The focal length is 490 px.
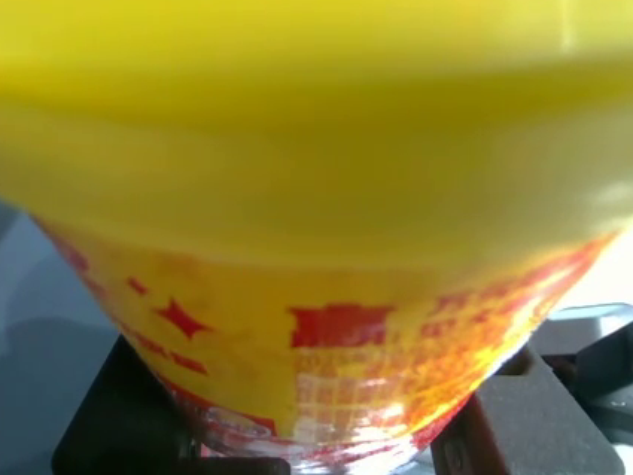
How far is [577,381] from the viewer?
36.7cm

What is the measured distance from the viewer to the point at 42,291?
0.236 meters

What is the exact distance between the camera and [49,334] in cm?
22.5

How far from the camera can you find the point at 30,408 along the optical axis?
204mm

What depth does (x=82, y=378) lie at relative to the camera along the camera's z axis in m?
0.218

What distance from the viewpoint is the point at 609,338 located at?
353mm

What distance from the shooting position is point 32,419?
20.2 centimetres
